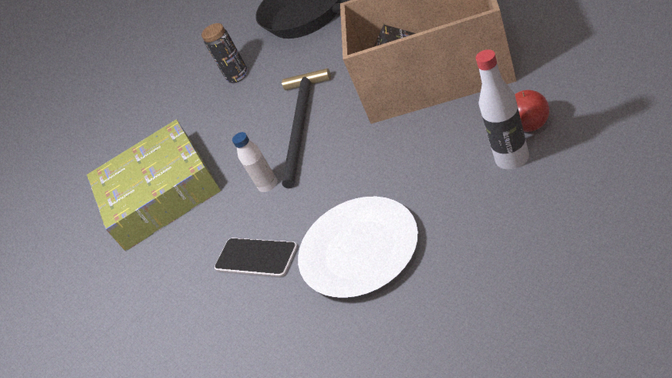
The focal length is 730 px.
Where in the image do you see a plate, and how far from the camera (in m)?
(357, 247), 1.280 m

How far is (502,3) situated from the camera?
161.9cm

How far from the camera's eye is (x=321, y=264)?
4.191ft

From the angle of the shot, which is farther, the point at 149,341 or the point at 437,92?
the point at 437,92

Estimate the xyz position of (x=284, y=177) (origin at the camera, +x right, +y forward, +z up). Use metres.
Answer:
(-0.102, 1.442, 0.022)

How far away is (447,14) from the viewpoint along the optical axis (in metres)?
1.540

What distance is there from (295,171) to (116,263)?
41.0cm

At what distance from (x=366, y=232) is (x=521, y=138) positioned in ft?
1.026

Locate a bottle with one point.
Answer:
(254, 163)

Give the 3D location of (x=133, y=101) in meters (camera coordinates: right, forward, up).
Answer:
(-0.527, 1.896, 0.227)

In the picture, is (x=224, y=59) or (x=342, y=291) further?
(x=224, y=59)

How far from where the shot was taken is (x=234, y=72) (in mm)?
1757

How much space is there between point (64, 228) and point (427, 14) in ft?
3.030

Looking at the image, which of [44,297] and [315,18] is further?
[315,18]

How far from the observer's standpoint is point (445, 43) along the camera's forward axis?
1365 millimetres

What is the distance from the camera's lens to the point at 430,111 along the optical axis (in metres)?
1.461

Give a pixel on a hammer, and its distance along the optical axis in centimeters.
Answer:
[299, 119], 155.5 centimeters

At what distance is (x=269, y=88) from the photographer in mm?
1716

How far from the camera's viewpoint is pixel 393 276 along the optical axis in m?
1.191

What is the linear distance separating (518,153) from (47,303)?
968 mm
